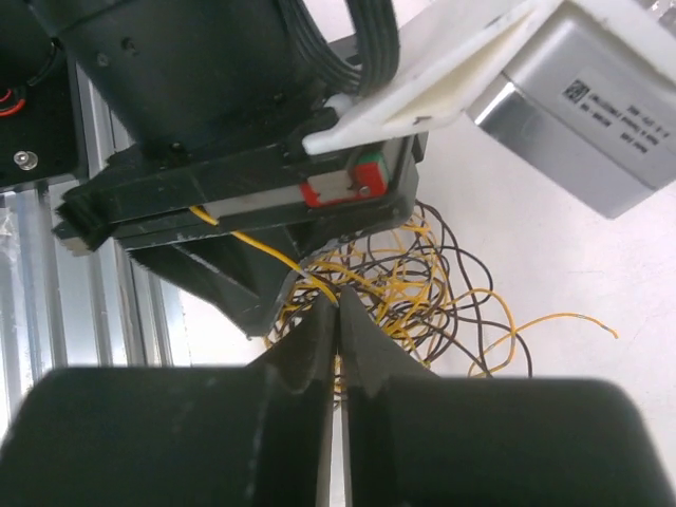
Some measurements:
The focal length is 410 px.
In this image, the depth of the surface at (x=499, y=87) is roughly 3.3 in.
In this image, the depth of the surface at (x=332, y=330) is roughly 4.5 in.
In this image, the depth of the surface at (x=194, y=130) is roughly 3.7 in.
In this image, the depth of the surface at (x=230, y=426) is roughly 1.3 in.
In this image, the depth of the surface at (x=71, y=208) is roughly 4.3 in.
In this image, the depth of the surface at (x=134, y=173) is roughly 4.1 in.
